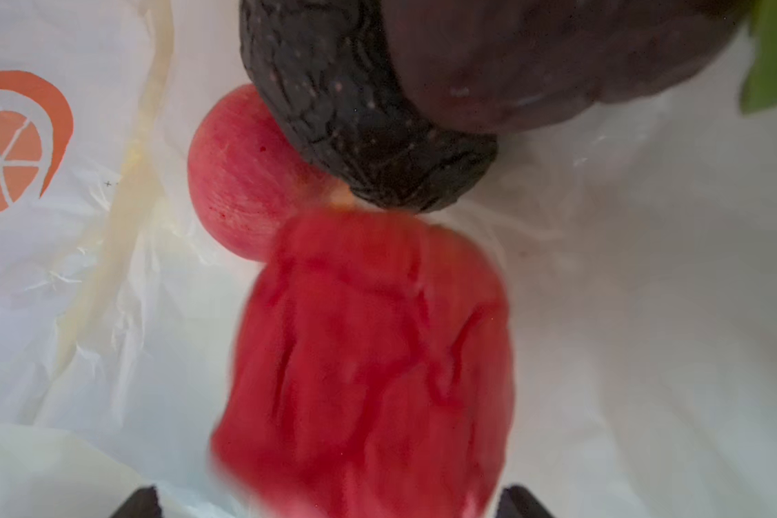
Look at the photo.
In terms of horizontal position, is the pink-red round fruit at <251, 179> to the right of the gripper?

No.

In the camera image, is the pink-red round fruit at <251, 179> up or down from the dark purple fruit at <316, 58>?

Down.

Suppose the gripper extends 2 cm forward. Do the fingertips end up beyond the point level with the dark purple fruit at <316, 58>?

No.

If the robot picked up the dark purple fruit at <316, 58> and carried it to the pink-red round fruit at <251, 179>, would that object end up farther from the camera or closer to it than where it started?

Farther.

